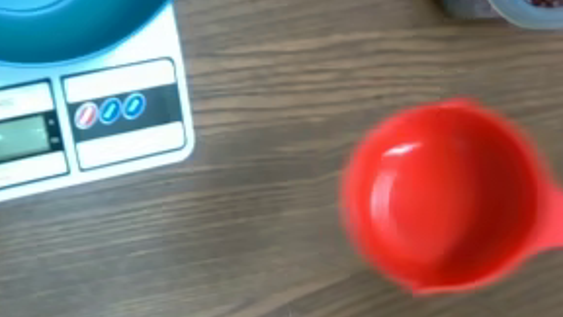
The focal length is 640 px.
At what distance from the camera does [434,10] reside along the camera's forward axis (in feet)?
1.588

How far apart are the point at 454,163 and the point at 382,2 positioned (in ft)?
0.833

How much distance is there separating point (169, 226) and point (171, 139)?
0.056 m

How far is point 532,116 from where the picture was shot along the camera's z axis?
522 mm

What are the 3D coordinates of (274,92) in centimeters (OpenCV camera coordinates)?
(-0.6, -4.2, 43.0)

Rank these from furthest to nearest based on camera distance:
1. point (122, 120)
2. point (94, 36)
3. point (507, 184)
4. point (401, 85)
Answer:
point (401, 85) > point (122, 120) > point (94, 36) > point (507, 184)

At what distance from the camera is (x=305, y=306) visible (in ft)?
1.441

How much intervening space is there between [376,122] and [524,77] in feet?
0.428

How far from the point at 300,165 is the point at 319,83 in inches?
2.21

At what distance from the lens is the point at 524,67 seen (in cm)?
51.9

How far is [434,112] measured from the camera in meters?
0.230

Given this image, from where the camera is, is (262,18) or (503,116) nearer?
(262,18)

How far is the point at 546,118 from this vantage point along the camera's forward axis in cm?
52.8

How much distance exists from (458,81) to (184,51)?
0.206m

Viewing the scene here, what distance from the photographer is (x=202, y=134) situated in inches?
16.03

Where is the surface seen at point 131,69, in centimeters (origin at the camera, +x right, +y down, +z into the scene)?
(-8.7, -5.1, 36.6)

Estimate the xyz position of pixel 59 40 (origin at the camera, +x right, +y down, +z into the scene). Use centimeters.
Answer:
(-11.2, -6.0, 31.6)

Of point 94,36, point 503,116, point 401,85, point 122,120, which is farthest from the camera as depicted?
point 503,116

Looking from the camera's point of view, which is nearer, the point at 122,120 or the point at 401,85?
the point at 122,120

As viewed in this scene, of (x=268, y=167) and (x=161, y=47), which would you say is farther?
(x=268, y=167)

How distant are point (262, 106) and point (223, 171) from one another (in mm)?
50

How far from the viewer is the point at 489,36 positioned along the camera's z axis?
1.655 ft

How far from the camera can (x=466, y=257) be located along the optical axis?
0.755 ft
